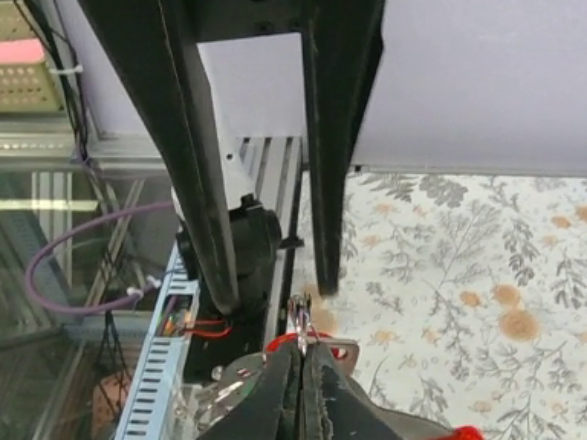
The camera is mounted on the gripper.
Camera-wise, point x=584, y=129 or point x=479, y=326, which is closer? point x=479, y=326
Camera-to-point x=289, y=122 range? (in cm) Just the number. 83.4
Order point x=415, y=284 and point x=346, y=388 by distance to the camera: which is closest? point x=346, y=388
